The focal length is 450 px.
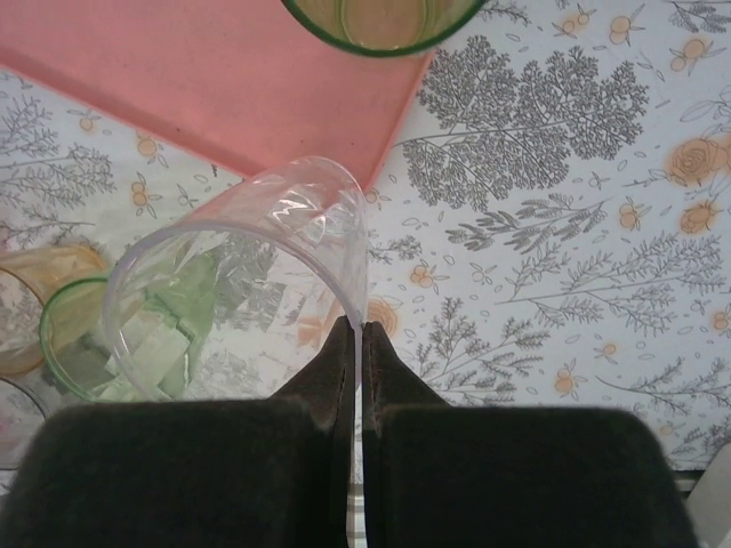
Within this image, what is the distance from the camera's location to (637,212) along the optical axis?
301 millimetres

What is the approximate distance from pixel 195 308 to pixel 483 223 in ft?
0.680

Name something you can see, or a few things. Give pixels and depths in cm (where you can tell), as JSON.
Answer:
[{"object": "tray", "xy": [229, 90], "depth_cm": 28.7}, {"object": "clear glass", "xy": [239, 285]}]

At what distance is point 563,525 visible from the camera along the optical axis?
3.0 cm

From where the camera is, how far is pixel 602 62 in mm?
274

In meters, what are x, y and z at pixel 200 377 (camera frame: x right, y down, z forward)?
(-0.060, 0.038, 0.161)

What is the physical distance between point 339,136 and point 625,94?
18.2cm

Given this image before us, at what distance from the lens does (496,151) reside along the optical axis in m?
0.294

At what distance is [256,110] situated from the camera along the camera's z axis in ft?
0.950

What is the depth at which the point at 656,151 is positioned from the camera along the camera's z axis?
0.947 ft

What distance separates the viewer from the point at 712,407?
0.343 metres

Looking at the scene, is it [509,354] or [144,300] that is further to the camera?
[509,354]

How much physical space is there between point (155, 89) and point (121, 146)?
1.87 inches

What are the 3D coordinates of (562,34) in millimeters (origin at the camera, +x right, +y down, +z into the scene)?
(119, -145, 271)

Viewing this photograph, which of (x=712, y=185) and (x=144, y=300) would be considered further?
(x=712, y=185)

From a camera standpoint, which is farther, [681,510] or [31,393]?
[31,393]

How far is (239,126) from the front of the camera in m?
0.293

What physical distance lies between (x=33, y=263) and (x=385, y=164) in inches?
8.91
